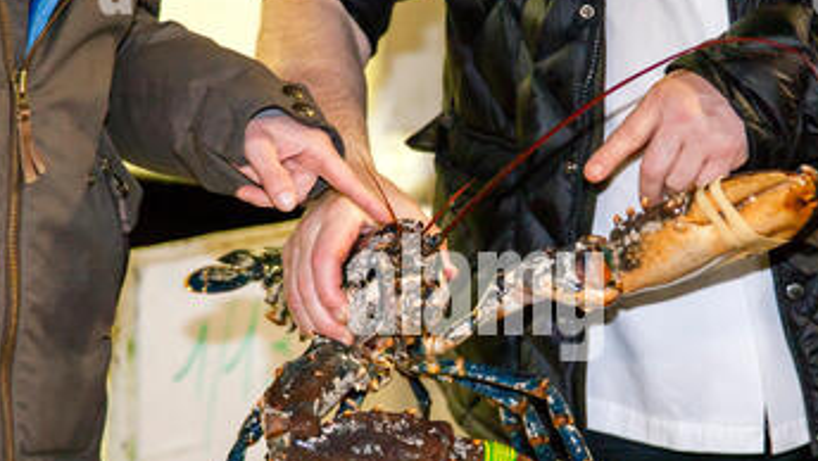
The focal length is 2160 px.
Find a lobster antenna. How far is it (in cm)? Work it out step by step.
Pixel: (595, 103)
Edges: (443, 231), (776, 41)
Size in pixels = sqrt((776 - 443)^2 + (231 - 41)^2) = 383 px
Physical size: about 29.7 cm
Depth = focal length * physical size / size in pixels = 2160 * 29.7 / 383 = 167.5 cm
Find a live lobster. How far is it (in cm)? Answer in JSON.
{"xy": [422, 452], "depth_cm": 157.9}
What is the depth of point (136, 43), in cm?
166.2
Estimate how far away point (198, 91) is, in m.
1.626
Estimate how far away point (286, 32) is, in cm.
177.9
